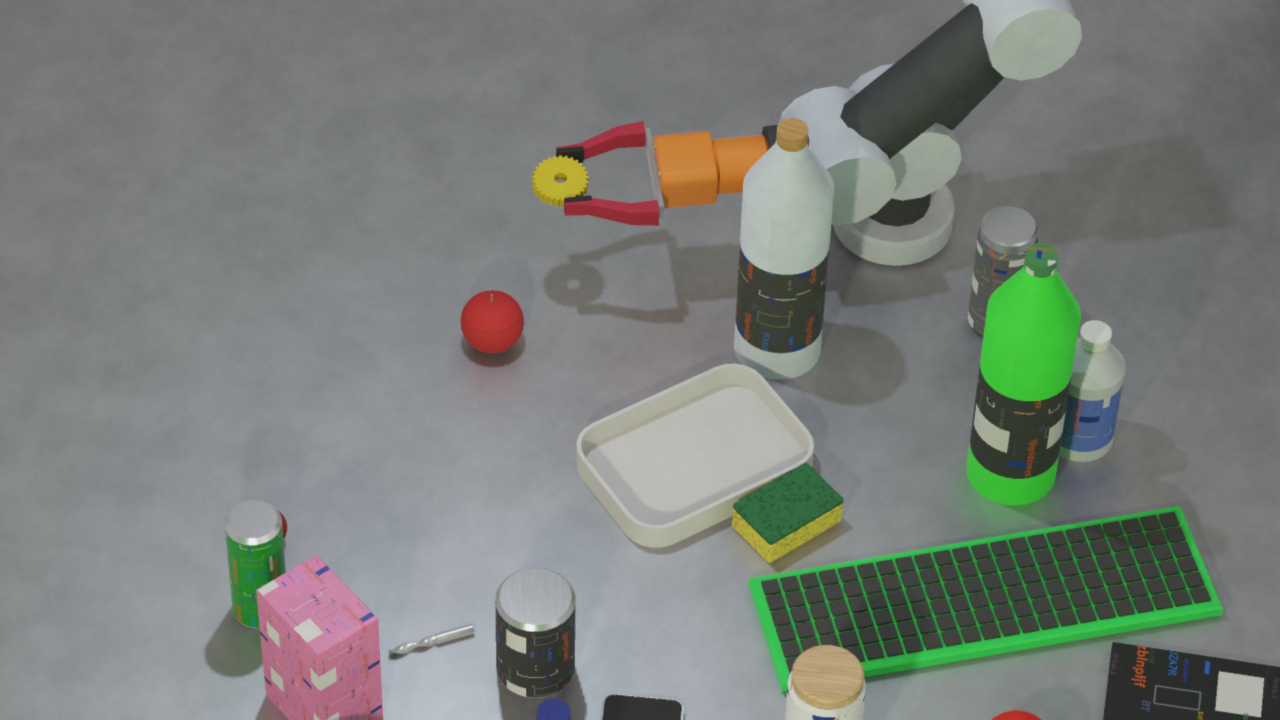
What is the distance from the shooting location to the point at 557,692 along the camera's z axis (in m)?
3.562

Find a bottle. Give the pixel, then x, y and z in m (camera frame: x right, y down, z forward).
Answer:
(1023, 382), at (0.362, 0.021, 3.596)

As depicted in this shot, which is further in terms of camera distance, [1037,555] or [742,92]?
[742,92]

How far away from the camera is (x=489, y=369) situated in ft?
12.580

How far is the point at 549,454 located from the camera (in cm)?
376.1

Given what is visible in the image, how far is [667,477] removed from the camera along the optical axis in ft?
12.273

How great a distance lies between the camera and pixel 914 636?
360.2cm

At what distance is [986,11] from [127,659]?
1048 millimetres

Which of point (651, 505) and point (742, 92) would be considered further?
point (742, 92)

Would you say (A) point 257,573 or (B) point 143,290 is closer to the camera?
(A) point 257,573

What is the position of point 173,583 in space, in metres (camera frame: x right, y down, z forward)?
(-0.446, 0.214, 3.645)

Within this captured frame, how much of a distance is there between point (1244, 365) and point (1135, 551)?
0.291 m

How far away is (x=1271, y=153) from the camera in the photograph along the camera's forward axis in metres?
4.061

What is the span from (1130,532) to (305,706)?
0.820 meters

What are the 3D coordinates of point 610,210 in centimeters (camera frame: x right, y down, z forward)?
(-2.9, -14.8, 377.7)

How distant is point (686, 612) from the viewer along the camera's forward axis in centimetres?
363.4

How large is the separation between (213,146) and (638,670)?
820mm

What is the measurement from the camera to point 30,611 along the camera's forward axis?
11.872 feet
